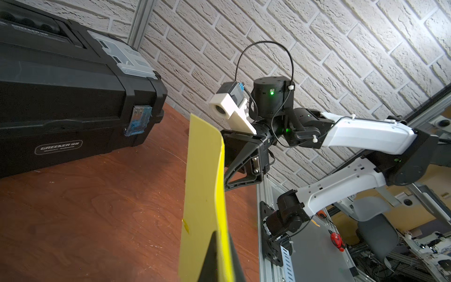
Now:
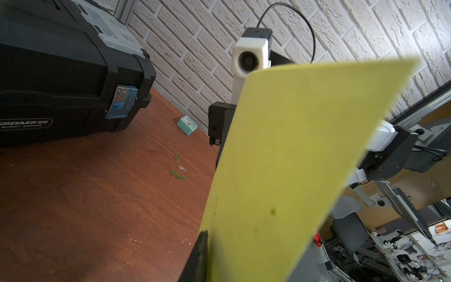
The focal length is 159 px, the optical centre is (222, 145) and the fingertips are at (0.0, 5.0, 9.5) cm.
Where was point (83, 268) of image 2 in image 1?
[112, 271]
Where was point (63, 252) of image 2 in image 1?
[95, 257]
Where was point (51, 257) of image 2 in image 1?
[85, 261]
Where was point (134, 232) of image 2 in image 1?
[154, 238]
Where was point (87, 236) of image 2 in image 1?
[114, 242]
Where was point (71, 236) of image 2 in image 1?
[101, 242]
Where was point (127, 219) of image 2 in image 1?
[147, 226]
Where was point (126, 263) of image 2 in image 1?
[148, 267]
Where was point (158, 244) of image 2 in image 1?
[176, 249]
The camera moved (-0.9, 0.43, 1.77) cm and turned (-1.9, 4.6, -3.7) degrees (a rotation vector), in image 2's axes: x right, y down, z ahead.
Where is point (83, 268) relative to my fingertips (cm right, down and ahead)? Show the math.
Same point in image 1: (112, 271)
Lens distortion: small
With the camera's turn undone = (112, 271) rotated by (1.9, -4.6, 3.7) degrees = (87, 262)
Parallax in y = 262 - 268 = -6 px, too small to triangulate
Depth ≈ 21.5 cm
Right of the camera ≈ -18.9 cm
Down from the camera ≈ 15.7 cm
Offset = (right, down, depth) - fingertips = (-18.9, 15.7, 21.5) - (0.0, 5.0, 9.5) = (-18.9, 10.7, 12.0) cm
Between the fingers? no
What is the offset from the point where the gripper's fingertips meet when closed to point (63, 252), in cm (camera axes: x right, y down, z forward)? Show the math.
Same point in image 1: (95, 257)
Lens distortion: small
With the camera's turn undone = (95, 257) rotated by (1.9, -4.6, 3.7) degrees = (69, 248)
Parallax in x = 69 - 63 = 6 px, too small to triangulate
Depth ≈ 21.3 cm
Right of the camera ≈ -21.4 cm
Down from the camera ≈ 13.5 cm
Offset = (right, down, depth) - fingertips = (-21.4, 13.5, 21.3) - (0.0, 5.0, 9.5) = (-21.4, 8.5, 11.8) cm
Between the fingers? no
